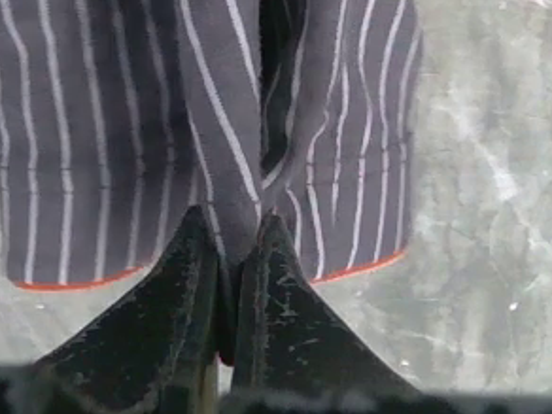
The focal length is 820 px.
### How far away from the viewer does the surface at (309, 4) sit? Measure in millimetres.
Maybe 143 mm.

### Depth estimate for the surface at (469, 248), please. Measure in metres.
It's roughly 0.225 m from the lens.

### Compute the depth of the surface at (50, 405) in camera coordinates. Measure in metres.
Depth: 0.039 m.

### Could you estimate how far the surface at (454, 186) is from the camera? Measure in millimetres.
Estimated at 213 mm.

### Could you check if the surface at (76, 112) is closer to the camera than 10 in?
Yep

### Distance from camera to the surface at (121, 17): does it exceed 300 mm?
Nope

